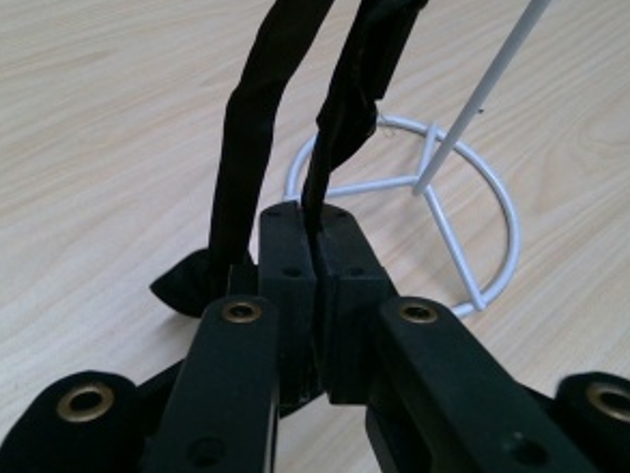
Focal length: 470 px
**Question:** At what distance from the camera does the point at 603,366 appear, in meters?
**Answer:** Estimated at 0.256 m.

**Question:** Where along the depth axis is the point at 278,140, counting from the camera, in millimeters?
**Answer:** Maybe 286 mm.

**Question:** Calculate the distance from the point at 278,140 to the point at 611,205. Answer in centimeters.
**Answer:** Just about 21.7 cm.

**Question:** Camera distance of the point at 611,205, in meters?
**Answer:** Somewhere near 0.316 m.

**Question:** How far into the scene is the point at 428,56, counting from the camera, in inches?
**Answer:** That's 14.0 in.

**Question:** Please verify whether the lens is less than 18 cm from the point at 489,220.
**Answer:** No.

